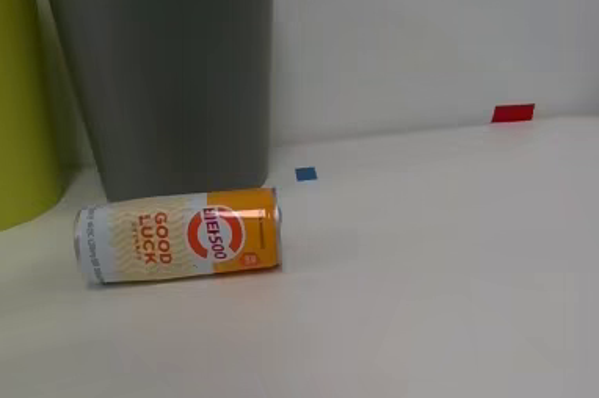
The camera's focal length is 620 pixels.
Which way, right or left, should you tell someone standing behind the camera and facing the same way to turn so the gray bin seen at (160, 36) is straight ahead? Left
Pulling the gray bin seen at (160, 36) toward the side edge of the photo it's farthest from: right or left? Right
